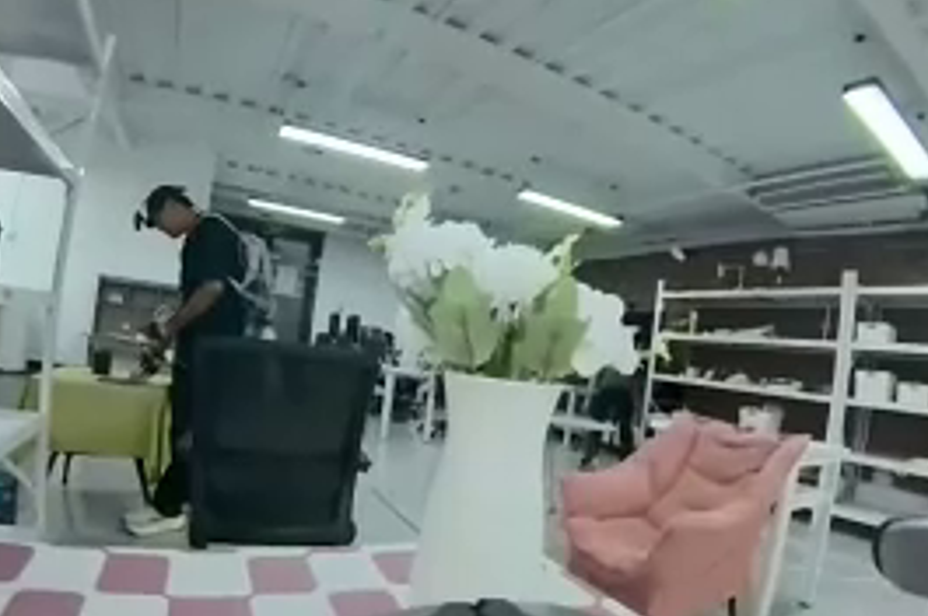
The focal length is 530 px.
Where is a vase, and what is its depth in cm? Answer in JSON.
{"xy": [485, 512], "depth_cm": 31.9}
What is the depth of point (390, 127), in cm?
443.7
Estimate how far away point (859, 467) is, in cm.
390.3
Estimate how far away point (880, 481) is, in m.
3.72
